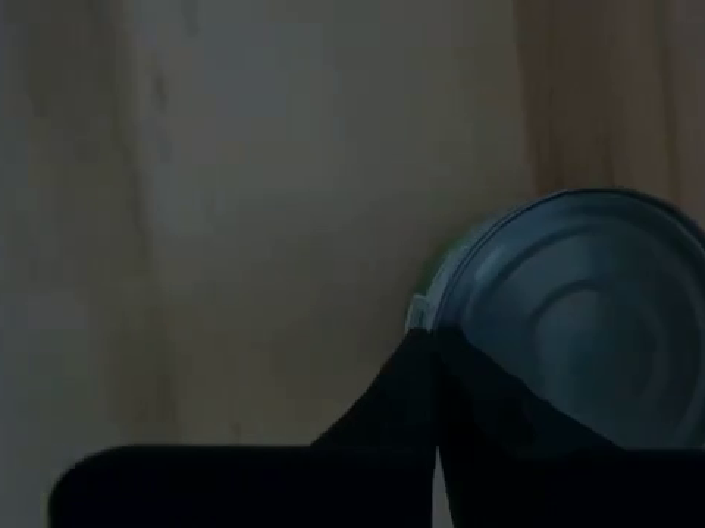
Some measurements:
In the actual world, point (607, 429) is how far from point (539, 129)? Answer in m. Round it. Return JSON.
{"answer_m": 0.08}
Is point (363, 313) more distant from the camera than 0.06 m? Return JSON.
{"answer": true}
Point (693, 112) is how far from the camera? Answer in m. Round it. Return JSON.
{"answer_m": 0.14}
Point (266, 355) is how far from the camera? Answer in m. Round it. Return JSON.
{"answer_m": 0.13}
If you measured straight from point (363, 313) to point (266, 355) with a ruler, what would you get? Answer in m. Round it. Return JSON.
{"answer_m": 0.03}
